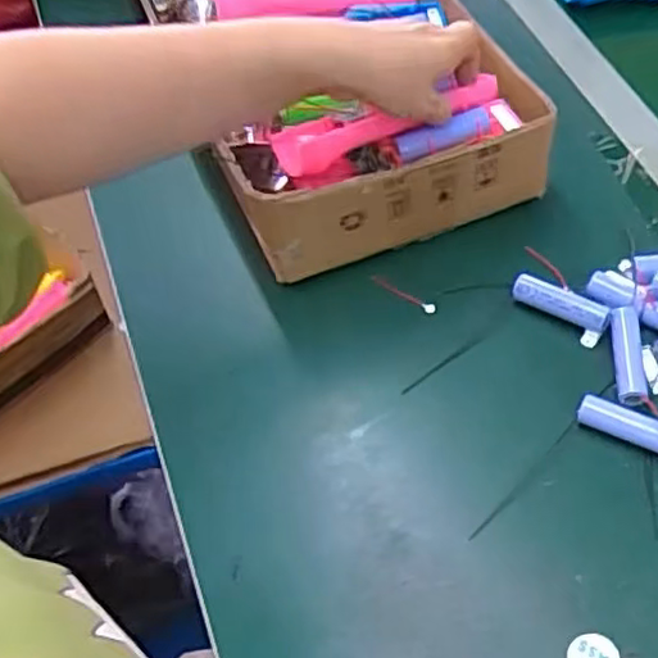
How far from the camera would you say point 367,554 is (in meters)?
0.437

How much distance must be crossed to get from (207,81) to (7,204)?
12.7 centimetres

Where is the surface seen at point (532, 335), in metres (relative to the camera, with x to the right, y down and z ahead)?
(0.139, 0.005, 0.514)

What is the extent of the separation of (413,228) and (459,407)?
140 mm

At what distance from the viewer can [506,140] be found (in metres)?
0.524

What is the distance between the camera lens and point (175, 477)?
477mm

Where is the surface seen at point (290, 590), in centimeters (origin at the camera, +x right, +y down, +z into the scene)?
(-1.9, 14.4, 42.7)

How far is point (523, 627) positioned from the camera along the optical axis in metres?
0.396

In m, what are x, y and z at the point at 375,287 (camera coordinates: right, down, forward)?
(0.036, -0.027, 0.556)

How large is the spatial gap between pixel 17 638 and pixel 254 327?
0.320m

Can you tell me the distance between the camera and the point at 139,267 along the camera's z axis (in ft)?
1.833

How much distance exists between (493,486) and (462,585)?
6.3 cm

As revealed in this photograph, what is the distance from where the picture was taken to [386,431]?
487 mm

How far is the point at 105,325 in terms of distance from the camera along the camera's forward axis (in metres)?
0.791

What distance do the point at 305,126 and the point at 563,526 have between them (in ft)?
1.004

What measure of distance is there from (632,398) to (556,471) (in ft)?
0.225

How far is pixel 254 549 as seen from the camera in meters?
0.443

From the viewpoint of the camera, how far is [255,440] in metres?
0.490
